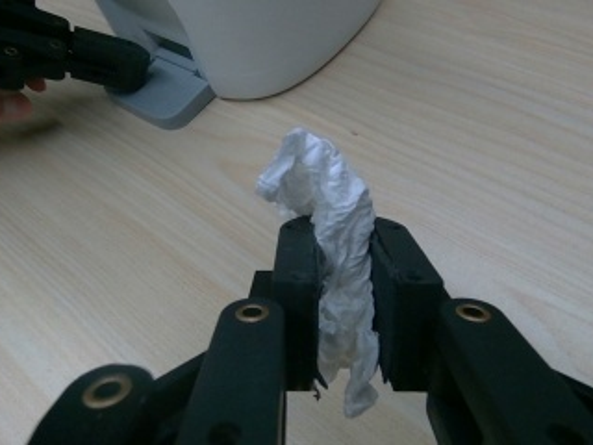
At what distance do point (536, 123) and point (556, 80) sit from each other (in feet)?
0.125

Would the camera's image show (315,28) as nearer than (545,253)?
No

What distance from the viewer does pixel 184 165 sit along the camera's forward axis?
9.05 inches

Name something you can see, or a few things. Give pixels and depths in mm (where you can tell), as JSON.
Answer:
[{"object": "crumpled white tissue", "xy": [330, 214]}, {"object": "pedal", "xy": [165, 93], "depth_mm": 247}]

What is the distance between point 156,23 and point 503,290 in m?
0.231

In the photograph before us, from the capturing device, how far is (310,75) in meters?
0.250

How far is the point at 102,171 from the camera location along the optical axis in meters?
0.235

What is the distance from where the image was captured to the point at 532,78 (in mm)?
232

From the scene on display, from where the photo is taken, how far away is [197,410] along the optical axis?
49 millimetres

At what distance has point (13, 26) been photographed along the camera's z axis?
0.213 metres

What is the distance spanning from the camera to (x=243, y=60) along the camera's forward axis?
22.2cm

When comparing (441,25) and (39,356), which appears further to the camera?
(441,25)

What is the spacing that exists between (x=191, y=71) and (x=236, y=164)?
74mm

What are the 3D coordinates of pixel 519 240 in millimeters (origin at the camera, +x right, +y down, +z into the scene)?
(103, 8, 183)

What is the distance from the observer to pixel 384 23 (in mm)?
273

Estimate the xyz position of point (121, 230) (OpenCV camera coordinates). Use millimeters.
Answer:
(-92, 4, 213)

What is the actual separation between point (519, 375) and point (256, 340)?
3.7cm

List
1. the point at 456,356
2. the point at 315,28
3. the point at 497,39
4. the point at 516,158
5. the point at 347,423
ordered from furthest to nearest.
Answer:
the point at 497,39 → the point at 315,28 → the point at 516,158 → the point at 347,423 → the point at 456,356
